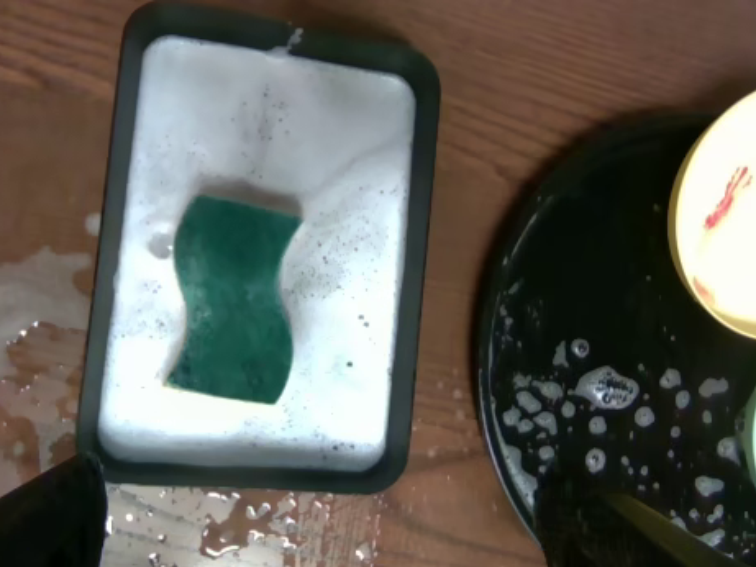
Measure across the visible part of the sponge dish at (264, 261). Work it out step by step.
Physical size ≈ 11.2 cm
Opposite edges: (227, 396), (238, 202)
Size in the image = √((238 - 227)² + (396 - 202)²) = 194 px
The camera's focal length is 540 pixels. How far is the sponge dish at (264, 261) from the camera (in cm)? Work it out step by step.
Depth = focal length × physical size / size in the image = 540 × 11.2 / 194 = 31.2 cm
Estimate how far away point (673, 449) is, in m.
0.381
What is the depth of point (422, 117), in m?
0.345
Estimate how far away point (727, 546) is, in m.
0.388
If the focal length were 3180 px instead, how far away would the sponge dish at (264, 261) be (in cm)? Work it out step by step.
Depth = focal length × physical size / size in the image = 3180 × 11.2 / 194 = 183.6 cm
